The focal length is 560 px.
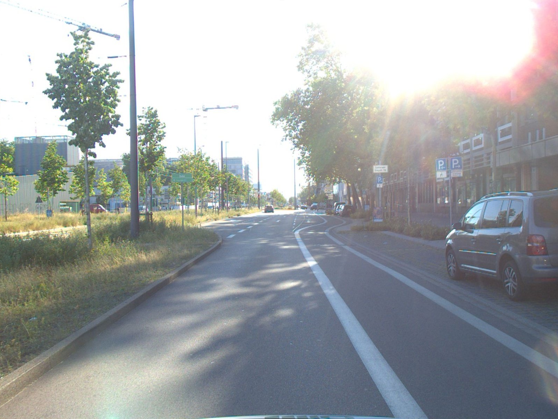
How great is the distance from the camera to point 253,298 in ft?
31.2

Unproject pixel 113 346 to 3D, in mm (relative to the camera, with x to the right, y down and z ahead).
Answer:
(-1820, 1432, 6208)

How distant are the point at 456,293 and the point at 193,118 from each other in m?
40.3

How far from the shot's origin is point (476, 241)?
10.3 metres

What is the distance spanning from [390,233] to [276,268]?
1515 cm

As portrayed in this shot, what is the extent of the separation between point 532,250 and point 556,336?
2.01m

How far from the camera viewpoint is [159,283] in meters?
10.4

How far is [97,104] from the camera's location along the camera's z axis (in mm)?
14732

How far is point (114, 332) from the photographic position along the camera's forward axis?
6.84 m

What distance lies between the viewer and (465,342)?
256 inches

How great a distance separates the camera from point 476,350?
610 centimetres

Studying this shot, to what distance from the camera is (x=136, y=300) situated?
8.59 m

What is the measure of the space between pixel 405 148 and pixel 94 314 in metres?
23.3

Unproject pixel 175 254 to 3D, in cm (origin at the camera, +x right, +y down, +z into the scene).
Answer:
(-298, 123, 1627)

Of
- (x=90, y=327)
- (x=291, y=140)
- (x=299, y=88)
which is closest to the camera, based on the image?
(x=90, y=327)

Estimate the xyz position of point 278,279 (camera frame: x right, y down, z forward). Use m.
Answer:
(-0.02, 1.42, 11.92)

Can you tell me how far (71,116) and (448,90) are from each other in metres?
10.5

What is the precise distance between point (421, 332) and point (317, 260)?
9.34 meters

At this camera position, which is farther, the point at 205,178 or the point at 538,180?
the point at 205,178

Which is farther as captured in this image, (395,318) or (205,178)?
(205,178)

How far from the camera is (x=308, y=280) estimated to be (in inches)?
464

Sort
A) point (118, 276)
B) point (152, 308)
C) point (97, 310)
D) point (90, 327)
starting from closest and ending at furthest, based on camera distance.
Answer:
point (90, 327) < point (97, 310) < point (152, 308) < point (118, 276)
